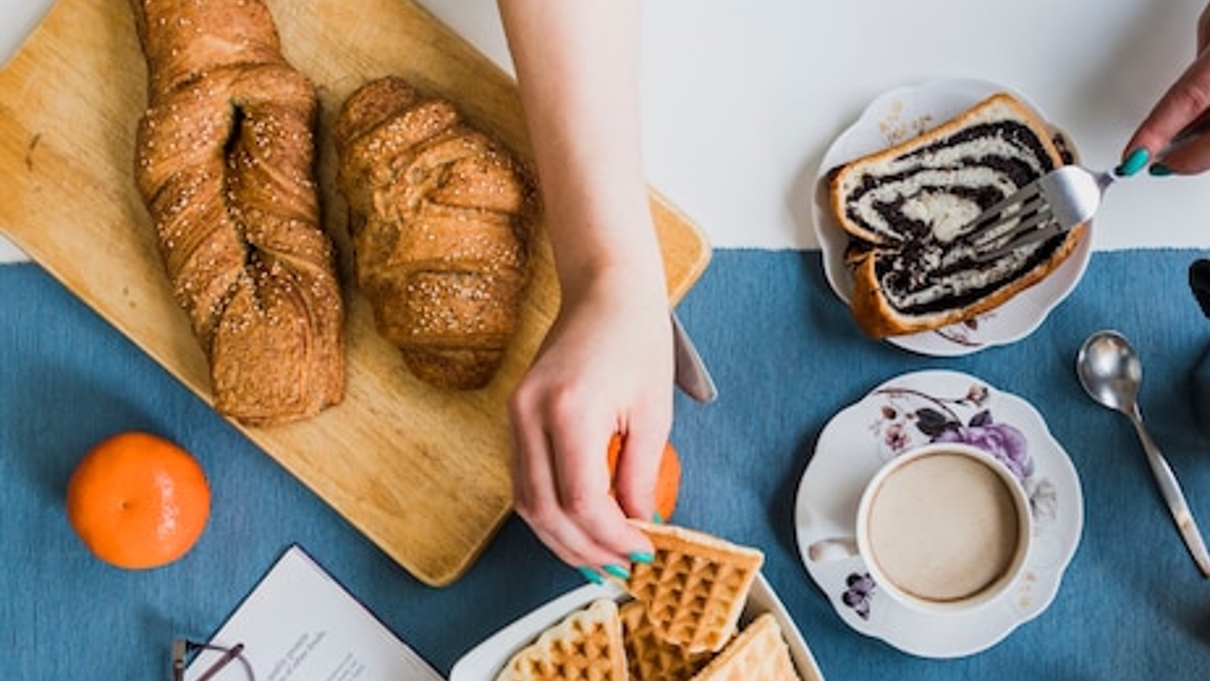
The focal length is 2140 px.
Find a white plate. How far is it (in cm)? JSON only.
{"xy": [907, 430], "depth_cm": 107.8}
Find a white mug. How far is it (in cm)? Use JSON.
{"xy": [941, 527], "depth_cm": 105.7}
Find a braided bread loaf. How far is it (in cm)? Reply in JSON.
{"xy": [234, 176], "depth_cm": 104.5}
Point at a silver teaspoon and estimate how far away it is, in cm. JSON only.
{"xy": [1122, 396], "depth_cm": 107.7}
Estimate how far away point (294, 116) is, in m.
1.044
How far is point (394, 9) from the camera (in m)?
1.062
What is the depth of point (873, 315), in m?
1.047
